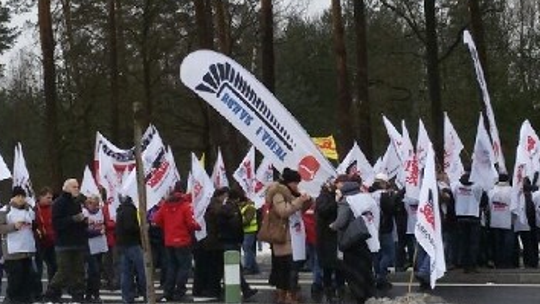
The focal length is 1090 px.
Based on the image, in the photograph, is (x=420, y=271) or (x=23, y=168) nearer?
(x=420, y=271)

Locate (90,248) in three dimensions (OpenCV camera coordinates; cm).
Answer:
(-283, 152, 1740)

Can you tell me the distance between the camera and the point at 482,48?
98.0 feet

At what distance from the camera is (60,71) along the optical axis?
44.5 meters

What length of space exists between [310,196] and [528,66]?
34.3 meters

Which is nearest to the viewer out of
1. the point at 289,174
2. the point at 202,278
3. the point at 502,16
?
the point at 289,174

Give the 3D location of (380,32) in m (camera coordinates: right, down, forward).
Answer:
(4.80, -5.16, 47.02)

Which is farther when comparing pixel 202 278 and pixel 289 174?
pixel 202 278

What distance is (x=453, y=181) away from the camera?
17.5 m

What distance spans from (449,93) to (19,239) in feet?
99.2

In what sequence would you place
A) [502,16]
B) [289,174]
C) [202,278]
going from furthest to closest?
[502,16] → [202,278] → [289,174]

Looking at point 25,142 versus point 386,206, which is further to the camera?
point 25,142

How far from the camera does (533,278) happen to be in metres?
17.2

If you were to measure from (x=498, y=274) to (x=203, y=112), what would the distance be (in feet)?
83.6

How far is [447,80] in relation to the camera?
1761 inches

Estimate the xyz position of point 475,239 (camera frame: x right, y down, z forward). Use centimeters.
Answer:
(345, 146, 1824)

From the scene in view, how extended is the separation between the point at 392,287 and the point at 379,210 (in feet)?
7.18

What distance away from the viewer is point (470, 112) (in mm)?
42487

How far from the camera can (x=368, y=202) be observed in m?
14.7

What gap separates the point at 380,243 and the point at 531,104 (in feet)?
63.1

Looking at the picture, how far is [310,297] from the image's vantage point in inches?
631

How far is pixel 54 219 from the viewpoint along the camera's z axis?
1526 cm

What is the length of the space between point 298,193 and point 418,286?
4.09 m
